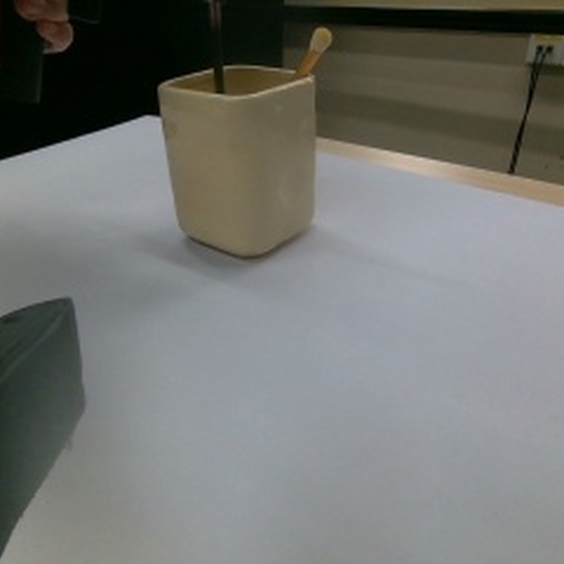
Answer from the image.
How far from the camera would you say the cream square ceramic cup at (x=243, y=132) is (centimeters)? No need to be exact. 30
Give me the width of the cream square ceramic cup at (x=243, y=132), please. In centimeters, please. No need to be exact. 10
